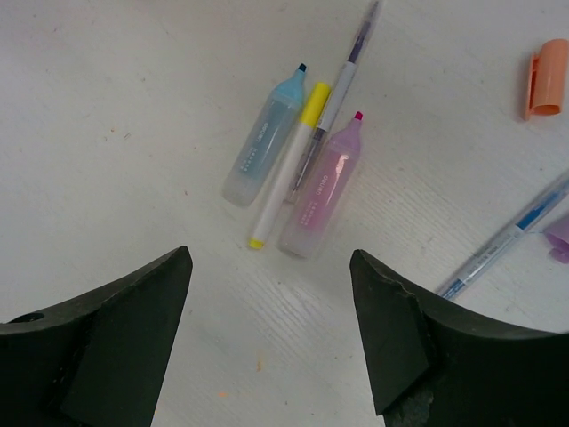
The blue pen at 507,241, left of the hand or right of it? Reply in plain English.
The side of the gripper that the blue pen at 507,241 is on is the right.
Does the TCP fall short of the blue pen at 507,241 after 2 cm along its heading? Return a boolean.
True
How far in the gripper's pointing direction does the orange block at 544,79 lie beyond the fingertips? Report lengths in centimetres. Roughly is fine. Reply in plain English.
Counting only the direction the gripper points, the orange block at 544,79 is ahead of the jaw tips by 11 cm.
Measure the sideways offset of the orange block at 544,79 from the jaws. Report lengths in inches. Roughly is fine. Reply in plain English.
The left/right displacement of the orange block at 544,79 relative to the tool tip is 6 in right.
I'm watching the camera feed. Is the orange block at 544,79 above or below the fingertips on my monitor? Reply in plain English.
The orange block at 544,79 appears above the fingertips in the photo.
